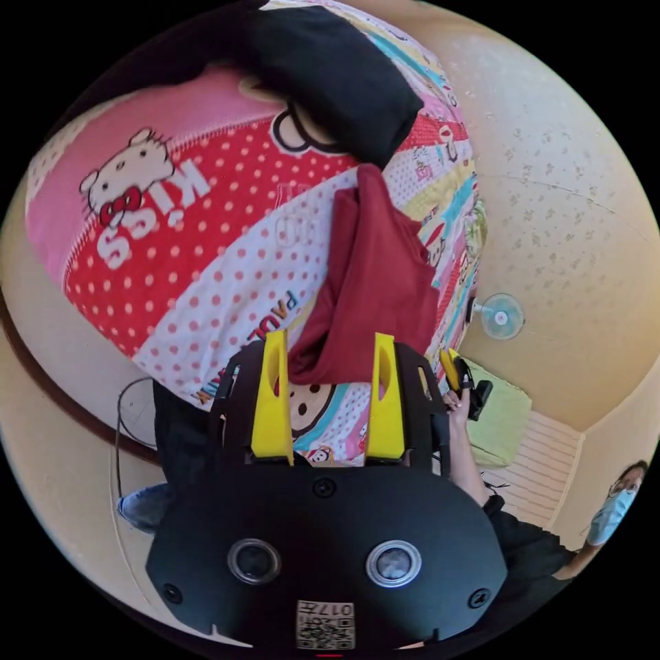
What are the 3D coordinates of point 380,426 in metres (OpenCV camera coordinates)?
(0.018, 0.035, 0.070)

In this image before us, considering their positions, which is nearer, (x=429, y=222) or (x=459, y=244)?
(x=429, y=222)

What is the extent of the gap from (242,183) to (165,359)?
0.159 meters

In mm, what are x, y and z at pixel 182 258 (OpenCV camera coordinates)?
(-110, -57, 108)

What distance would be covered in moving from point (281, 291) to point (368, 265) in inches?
4.12

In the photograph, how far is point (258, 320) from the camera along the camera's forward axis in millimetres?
171

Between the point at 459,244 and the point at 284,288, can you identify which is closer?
the point at 284,288

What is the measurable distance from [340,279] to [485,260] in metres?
1.438

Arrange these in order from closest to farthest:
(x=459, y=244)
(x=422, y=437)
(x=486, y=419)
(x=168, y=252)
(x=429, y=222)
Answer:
(x=422, y=437) → (x=168, y=252) → (x=429, y=222) → (x=459, y=244) → (x=486, y=419)

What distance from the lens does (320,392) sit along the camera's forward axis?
0.272 m

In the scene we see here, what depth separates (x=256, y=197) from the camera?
0.437 ft

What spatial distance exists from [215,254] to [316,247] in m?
0.108

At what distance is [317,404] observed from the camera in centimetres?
27.3

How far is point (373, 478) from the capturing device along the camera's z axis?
48 millimetres

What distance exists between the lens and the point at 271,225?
0.152 m

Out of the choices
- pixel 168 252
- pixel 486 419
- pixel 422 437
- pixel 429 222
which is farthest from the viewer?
pixel 486 419

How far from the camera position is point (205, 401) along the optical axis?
0.550ft

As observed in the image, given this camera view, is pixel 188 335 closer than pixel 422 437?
No

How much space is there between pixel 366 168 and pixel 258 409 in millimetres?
273

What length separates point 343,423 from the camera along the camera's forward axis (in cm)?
35.8

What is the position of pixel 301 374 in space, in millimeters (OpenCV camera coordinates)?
(-38, 44, 223)

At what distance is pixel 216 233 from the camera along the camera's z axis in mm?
120

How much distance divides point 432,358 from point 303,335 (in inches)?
27.93
